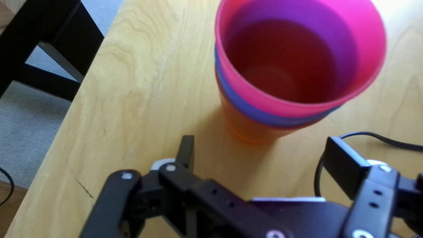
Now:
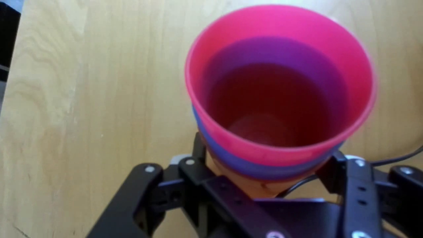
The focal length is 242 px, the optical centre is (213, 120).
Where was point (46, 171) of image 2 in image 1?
[122, 129]
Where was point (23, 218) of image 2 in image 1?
[88, 172]
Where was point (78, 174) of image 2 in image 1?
[155, 137]
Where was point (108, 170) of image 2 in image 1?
hidden
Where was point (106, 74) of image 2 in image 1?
[198, 51]
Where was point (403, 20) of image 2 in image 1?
out of view
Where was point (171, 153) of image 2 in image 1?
hidden
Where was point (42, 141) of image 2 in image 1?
[124, 100]
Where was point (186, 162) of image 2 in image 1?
on the gripper
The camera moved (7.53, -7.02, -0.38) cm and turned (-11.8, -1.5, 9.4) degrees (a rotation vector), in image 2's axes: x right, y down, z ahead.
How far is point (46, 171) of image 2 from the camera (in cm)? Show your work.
Match in image 1: (122, 129)
Lens distortion: small
Corrected for the turn = (122, 129) rotated by (11.8, 1.5, -9.4) degrees = (127, 93)
Shift in x = 127 − 46 = 81 px
Pixels from centre = 127 − 213 = -86 px
Depth = (focal length × move right − pixels from centre × move ahead) / shift = (242 × 7.53 − (-86) × (-0.38)) / 81 = (1822.26 − 32.68) / 81 = 1789.58 / 81 = 22.1 cm
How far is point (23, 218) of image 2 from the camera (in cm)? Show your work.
Match in image 1: (88, 172)
Lens distortion: small
Corrected for the turn = (88, 172) rotated by (11.8, 1.5, -9.4) degrees = (105, 140)
Shift in x = 105 − 23 = 82 px
Pixels from centre = 105 − 213 = -108 px
Depth = (focal length × move right − pixels from centre × move ahead) / shift = (242 × 7.53 − (-108) × (-0.38)) / 82 = (1822.26 − 41.04) / 82 = 1781.22 / 82 = 21.7 cm
